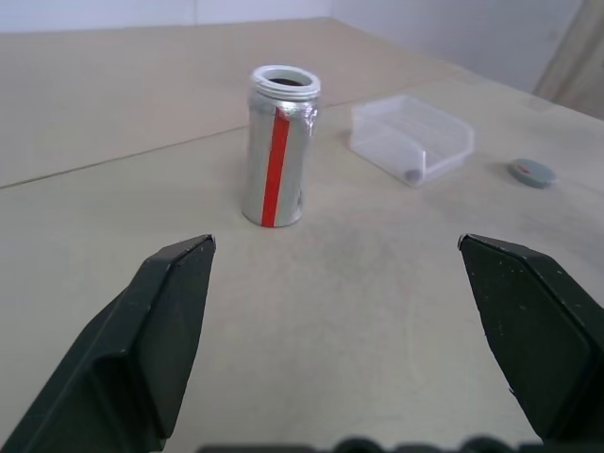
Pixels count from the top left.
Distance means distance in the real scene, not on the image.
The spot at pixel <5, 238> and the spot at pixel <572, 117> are 30.2 in apart.
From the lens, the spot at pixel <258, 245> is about 11.0 in away.
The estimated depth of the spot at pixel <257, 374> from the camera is 7.9 in.
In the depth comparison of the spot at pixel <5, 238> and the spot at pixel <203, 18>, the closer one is the spot at pixel <5, 238>.
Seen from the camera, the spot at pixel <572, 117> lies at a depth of 24.2 in.
